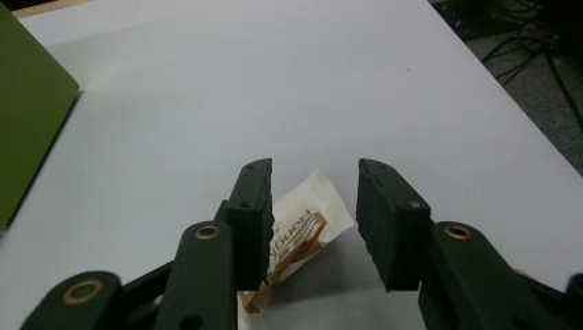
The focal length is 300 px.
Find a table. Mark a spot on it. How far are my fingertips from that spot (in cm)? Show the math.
Where the fingertips would meet: pixel (314, 187), depth ~ 11.2 cm
Table: pixel (384, 83), depth ~ 17.9 cm
Forward = object depth - fingertip depth = 17.9 - 11.2 = 6.7 cm
Right of the fingertips ~ 4.8 cm
Down from the fingertips ~ -5.8 cm
Straight-line distance = sqrt(forward**2 + right**2 + down**2) = sqrt(6.7**2 + 4.8**2 + (-5.8)**2) = 10.1 cm
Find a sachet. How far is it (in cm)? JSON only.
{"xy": [300, 227], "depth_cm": 11.7}
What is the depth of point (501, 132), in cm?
14.4
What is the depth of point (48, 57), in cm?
21.1
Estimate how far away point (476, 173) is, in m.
0.135
